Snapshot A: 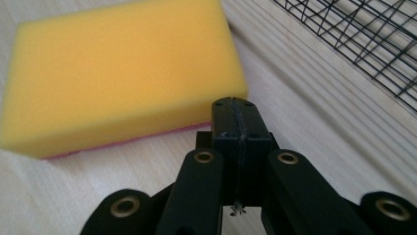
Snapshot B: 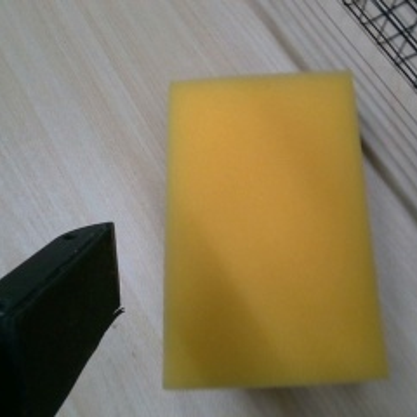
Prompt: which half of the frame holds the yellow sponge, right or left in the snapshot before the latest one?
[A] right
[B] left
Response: [B]

